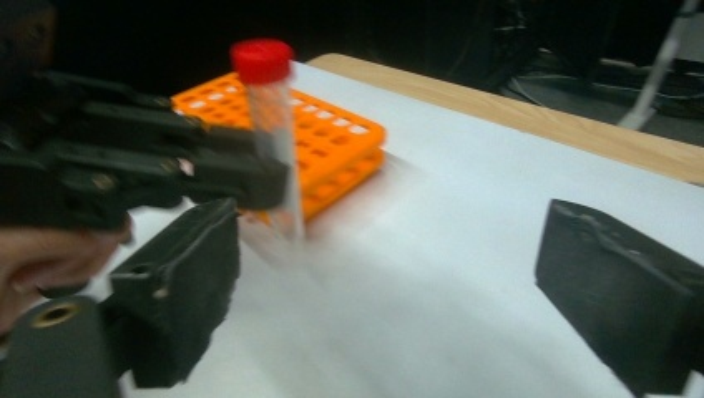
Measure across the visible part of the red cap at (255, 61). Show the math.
Physical span ≈ 2.0 cm
Endpoints: (231, 61), (289, 61)
Span in pixels = 289 - 231 = 58 px
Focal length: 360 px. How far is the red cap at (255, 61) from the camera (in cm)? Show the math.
Depth = focal length × physical span / span in pixels = 360 × 2.0 / 58 = 12.4 cm
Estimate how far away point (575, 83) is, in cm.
167.8
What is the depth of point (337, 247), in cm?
27.6
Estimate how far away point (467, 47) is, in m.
1.421
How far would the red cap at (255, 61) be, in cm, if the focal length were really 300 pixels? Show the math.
Depth = focal length × physical span / span in pixels = 300 × 2.0 / 58 = 10.3 cm
